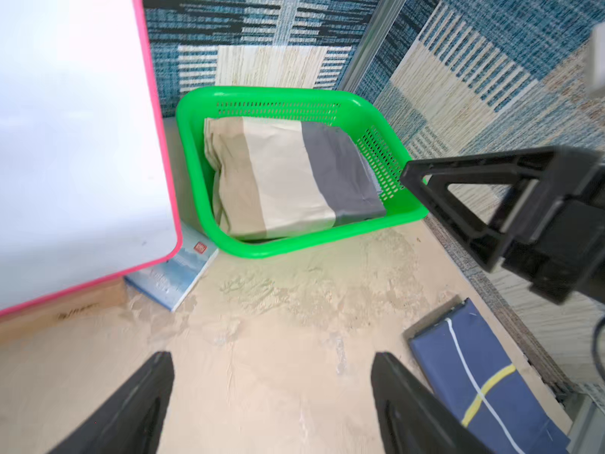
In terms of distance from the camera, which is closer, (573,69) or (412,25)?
(573,69)

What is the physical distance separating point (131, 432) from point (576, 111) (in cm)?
58.7

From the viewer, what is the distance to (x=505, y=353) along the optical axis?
452 mm

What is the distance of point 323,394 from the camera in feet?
1.06

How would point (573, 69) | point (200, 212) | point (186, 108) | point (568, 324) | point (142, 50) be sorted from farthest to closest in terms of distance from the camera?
point (568, 324), point (573, 69), point (186, 108), point (200, 212), point (142, 50)

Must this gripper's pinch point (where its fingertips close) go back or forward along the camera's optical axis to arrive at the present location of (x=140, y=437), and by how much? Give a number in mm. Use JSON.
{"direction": "back", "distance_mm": 29}

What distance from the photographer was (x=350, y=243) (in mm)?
449

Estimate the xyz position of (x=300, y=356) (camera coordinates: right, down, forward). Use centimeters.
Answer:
(-0.5, 15.6, 33.4)

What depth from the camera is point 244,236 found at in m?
0.31

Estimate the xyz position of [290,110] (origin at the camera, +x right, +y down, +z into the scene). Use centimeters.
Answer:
(-2.3, -19.0, 43.7)

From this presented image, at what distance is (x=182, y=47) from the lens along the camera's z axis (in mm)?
364

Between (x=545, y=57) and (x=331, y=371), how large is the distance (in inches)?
20.43

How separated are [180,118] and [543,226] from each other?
0.35 metres

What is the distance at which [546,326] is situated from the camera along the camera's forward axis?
512 mm

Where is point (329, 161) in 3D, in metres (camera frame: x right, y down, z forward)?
(0.043, -0.104, 0.435)

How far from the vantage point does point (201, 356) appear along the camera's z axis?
0.951 feet

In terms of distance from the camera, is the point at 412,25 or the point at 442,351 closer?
the point at 442,351

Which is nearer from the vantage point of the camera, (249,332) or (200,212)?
(200,212)

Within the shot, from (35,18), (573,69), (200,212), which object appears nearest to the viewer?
(35,18)

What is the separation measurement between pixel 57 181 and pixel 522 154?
0.947ft

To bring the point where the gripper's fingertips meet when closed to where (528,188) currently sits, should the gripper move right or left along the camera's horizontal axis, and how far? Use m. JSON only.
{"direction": "right", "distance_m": 0.122}

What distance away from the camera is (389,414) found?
91 millimetres

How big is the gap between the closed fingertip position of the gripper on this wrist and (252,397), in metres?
0.24

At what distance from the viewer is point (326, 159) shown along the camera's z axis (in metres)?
0.43

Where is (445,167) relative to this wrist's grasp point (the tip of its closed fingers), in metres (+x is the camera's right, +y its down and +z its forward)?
(0.101, -0.084, 0.077)

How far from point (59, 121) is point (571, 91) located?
60.3cm
